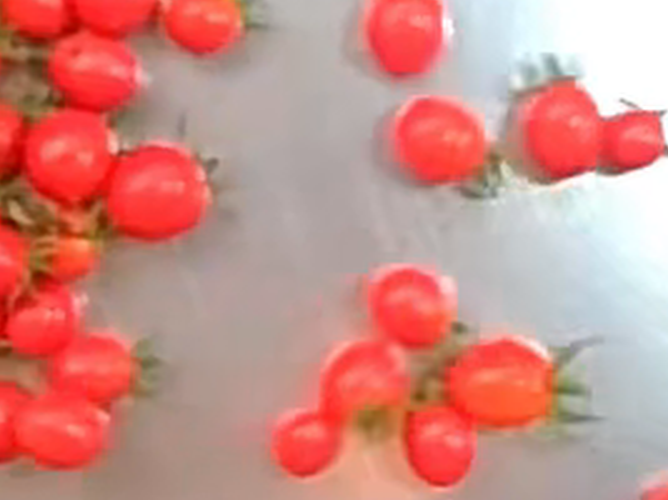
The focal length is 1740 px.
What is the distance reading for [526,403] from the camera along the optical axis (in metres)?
0.55

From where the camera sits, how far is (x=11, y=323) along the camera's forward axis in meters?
0.56

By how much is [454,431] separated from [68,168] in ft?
0.48

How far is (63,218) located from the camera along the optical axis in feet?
1.81

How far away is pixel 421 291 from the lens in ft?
1.84

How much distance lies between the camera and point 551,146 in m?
0.56

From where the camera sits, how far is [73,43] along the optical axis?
0.56 metres

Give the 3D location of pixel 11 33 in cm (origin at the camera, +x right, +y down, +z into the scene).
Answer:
(-10.5, -7.1, 57.0)

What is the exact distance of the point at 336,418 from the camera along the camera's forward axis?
557 mm

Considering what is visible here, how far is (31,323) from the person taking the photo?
1.838ft

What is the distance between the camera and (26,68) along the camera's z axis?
57.9cm

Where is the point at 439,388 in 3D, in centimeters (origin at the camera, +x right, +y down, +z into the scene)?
(3.4, 4.5, 56.9)

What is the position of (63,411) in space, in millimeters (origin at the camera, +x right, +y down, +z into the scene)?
(-84, 50, 552)
